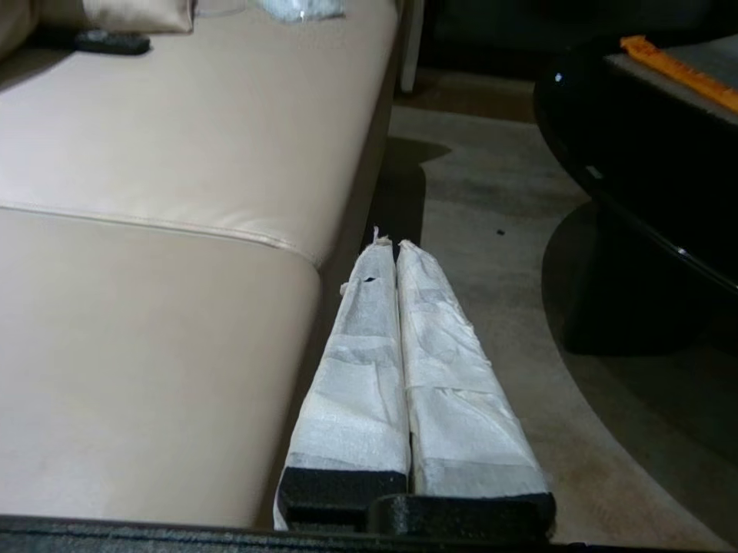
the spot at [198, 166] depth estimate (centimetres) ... 56.0
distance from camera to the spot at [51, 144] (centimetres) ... 57.9
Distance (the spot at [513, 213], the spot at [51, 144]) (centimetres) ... 101.9
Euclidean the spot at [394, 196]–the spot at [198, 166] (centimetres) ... 78.6
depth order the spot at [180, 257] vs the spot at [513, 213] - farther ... spot at [513, 213]
